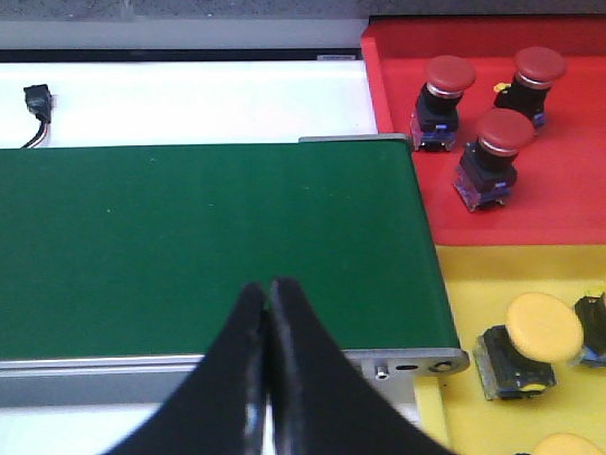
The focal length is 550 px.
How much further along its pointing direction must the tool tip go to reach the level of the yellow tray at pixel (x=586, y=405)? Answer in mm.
166 millimetres
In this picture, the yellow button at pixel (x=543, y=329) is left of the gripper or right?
Right
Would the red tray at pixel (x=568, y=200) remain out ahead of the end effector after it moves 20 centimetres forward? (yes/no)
Yes
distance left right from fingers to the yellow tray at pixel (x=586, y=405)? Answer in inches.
7.4 inches right
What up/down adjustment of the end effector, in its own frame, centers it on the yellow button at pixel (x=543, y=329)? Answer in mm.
103 millimetres down
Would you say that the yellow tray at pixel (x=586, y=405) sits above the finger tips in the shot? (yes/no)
No
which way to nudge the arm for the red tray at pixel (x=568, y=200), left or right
Right
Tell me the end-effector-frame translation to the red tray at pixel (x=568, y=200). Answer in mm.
228 millimetres right, 98 millimetres down, 297 millimetres forward
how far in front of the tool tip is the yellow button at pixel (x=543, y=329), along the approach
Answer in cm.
14.1 centimetres
